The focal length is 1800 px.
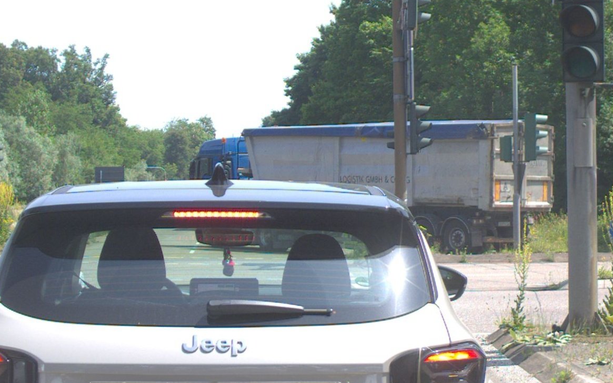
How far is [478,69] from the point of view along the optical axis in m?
68.4

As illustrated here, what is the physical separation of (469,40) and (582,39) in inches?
308

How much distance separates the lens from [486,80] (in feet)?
226

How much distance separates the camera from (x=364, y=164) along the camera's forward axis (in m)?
52.7

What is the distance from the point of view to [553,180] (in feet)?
162

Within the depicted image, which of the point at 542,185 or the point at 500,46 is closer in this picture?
the point at 542,185

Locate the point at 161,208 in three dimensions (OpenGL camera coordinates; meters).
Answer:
(-0.42, -0.05, -5.18)

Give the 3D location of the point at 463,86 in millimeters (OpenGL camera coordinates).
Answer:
(6106, 4045, -70037)

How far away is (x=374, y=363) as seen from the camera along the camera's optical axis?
498cm

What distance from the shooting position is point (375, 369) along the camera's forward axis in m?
4.96

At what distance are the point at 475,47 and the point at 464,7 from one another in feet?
5.39

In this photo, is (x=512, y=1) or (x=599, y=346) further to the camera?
(x=512, y=1)

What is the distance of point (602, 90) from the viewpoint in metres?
63.9

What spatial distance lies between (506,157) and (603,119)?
15660 mm

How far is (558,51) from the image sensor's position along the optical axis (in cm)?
6410

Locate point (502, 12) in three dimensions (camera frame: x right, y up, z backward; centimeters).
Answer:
(757, 687, -6973)

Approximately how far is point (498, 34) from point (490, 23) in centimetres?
177

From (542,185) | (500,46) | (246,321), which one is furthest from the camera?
(500,46)

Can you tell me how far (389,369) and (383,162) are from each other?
155ft

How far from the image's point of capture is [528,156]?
4268 centimetres

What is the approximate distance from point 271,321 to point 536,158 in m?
42.0

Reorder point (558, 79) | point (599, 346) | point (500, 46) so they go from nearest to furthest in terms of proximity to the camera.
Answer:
point (599, 346) → point (558, 79) → point (500, 46)

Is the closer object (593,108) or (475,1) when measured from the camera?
(593,108)
